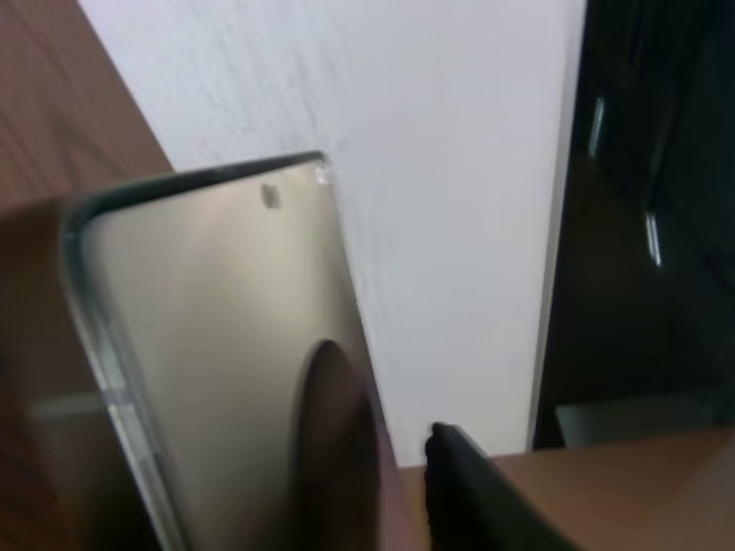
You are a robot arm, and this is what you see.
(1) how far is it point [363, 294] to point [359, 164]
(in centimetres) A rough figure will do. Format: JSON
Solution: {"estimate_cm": 19}
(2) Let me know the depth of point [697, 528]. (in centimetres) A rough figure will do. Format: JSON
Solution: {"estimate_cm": 83}
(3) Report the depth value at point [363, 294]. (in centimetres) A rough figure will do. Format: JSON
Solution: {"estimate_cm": 60}
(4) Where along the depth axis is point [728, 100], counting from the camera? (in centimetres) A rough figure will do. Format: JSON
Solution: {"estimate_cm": 51}
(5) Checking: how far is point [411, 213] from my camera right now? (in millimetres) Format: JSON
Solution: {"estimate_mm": 513}
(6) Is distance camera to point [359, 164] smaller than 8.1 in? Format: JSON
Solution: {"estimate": false}
